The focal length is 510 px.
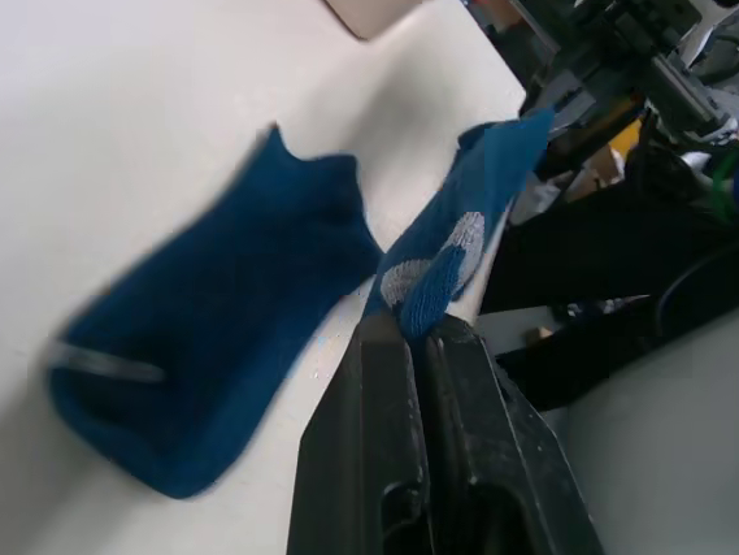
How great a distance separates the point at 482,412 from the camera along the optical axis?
6.3 cm

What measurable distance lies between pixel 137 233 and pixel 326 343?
98 mm

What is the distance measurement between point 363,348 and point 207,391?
13.1 cm

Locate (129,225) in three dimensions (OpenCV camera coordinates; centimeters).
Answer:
(-9.5, -2.1, 20.1)

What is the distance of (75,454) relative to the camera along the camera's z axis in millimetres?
157

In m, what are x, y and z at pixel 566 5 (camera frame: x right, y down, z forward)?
(0.093, -0.128, 0.240)

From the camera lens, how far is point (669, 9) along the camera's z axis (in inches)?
8.27

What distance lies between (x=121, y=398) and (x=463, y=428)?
141 millimetres

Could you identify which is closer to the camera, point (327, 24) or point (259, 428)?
point (259, 428)

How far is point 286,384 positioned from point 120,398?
0.07m

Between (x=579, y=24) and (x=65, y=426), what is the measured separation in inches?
10.14

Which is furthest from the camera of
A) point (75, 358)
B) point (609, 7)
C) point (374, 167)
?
point (374, 167)

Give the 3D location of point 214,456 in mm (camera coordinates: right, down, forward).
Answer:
(-54, 62, 177)

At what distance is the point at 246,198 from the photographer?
244 millimetres

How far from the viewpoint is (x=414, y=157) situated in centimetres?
39.2

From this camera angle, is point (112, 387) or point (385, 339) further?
point (112, 387)

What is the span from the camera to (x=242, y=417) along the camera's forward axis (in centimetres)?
19.1

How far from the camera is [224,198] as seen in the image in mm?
237

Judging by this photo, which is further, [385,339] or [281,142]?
[281,142]

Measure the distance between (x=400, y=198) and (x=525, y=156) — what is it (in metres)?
0.22

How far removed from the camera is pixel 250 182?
0.25m

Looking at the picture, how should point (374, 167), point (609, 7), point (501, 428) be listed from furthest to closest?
point (374, 167), point (609, 7), point (501, 428)

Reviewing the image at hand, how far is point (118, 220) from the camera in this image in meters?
0.20
